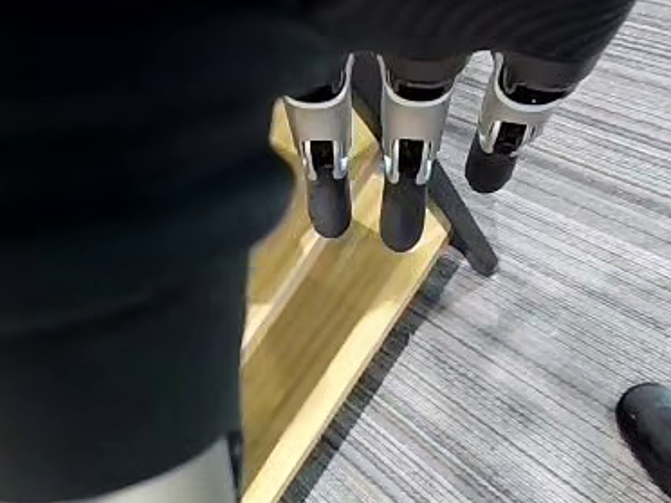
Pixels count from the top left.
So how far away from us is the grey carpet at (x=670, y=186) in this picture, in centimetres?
~56.0 centimetres
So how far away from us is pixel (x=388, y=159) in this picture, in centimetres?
~15.2 centimetres
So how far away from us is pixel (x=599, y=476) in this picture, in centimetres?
~50.3 centimetres
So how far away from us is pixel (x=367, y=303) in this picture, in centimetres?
~56.9 centimetres
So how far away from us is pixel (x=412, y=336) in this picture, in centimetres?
~64.4 centimetres
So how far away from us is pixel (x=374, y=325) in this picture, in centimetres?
~55.7 centimetres
